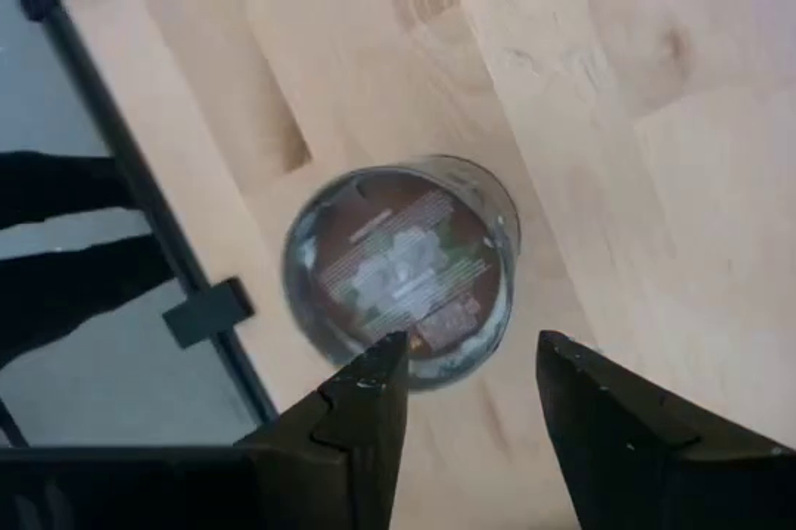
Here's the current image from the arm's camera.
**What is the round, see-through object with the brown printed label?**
A clear container

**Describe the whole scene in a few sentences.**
A round, clear container with a brown printed label sits on a light wooden surface. Two dark gripper fingers reach in from the bottom of the view. On the left, a black rail runs along the edge of the wood, with a grey floor and dark shapes beyond it.

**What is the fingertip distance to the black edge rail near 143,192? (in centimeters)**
25.8 centimeters

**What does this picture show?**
It shows a round, clear container with a brown label on a light wooden surface, seen from above with dark gripper fingers in front.

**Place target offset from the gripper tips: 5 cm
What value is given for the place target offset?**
5 cm

